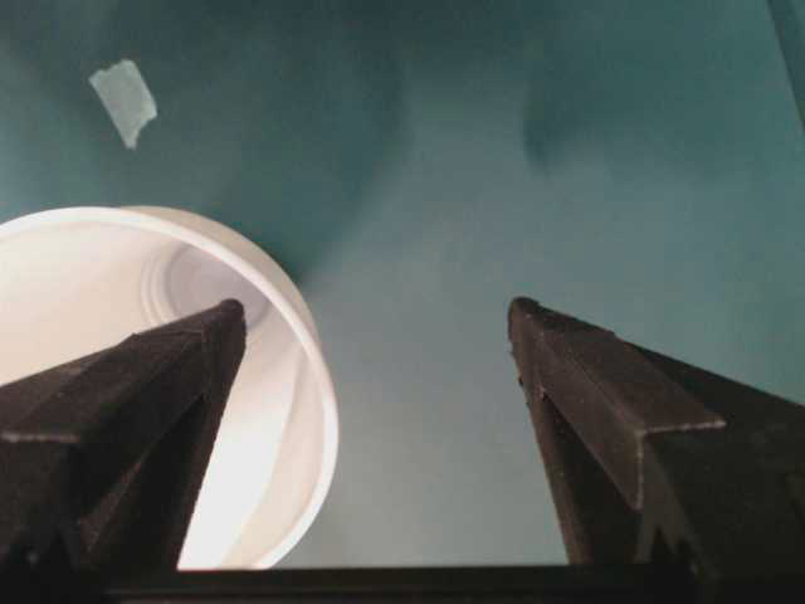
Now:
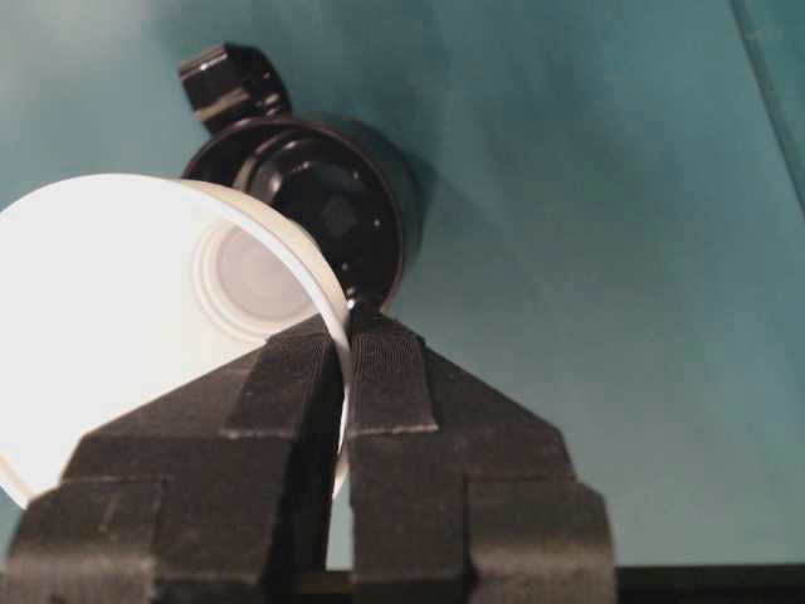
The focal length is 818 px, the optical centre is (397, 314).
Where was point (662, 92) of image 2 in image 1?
out of view
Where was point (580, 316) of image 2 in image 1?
out of view
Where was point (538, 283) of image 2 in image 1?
out of view
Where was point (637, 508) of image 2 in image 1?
[451, 248]
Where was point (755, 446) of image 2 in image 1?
[618, 135]
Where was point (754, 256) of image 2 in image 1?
out of view
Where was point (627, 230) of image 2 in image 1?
out of view
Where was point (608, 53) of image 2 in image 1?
out of view
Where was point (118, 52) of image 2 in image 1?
out of view
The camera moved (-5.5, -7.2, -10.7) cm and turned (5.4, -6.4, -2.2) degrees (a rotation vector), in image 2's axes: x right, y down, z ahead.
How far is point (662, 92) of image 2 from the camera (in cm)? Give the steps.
Match in image 1: out of view, so can't triangulate
Depth: about 27.7 cm
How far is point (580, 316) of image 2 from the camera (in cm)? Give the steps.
Match in image 1: out of view, so can't triangulate
Depth: about 30.2 cm
